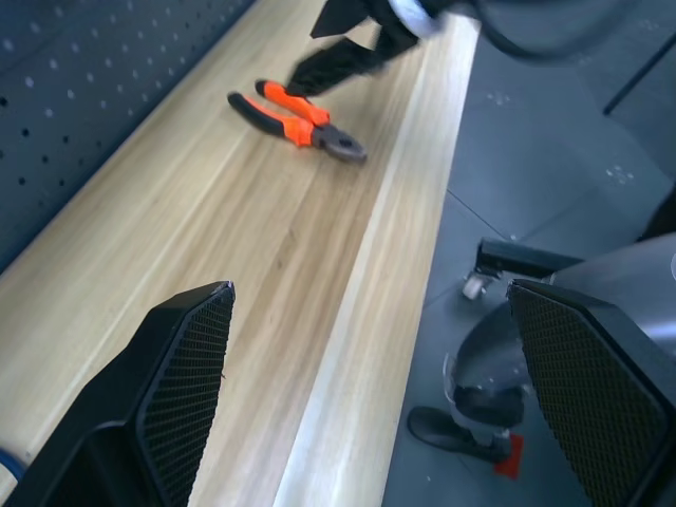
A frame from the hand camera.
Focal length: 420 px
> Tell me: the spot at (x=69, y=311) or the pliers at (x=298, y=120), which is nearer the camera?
spot at (x=69, y=311)
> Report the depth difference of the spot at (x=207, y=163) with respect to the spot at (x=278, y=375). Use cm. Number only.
10.2
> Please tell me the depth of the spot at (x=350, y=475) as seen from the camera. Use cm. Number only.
21.7
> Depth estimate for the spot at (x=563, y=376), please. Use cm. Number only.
8.0
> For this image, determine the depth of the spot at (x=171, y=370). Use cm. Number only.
6.7
